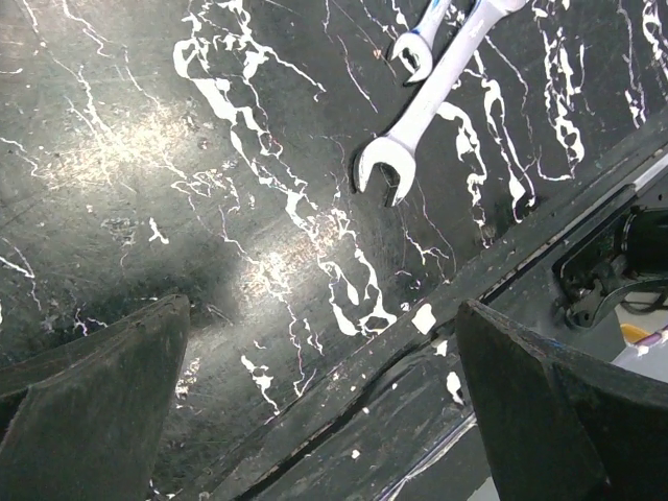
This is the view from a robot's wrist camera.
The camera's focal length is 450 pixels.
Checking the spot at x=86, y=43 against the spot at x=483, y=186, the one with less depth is the spot at x=86, y=43.
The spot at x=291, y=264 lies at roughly 27.9cm from the camera.
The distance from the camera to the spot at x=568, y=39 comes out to 37.9cm.
